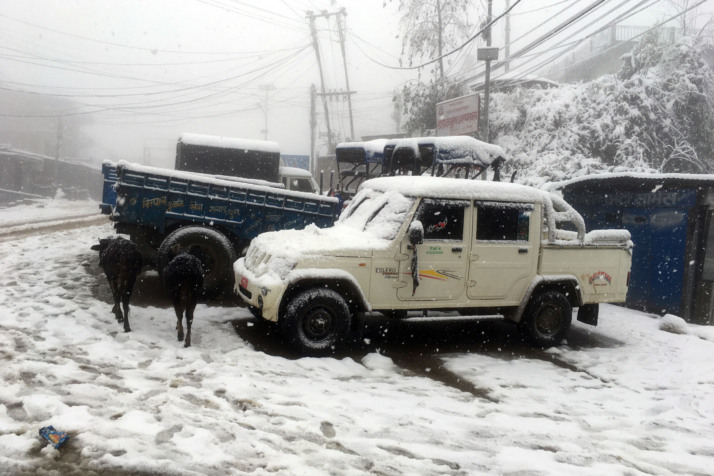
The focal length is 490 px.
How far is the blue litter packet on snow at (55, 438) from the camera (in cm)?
292.8
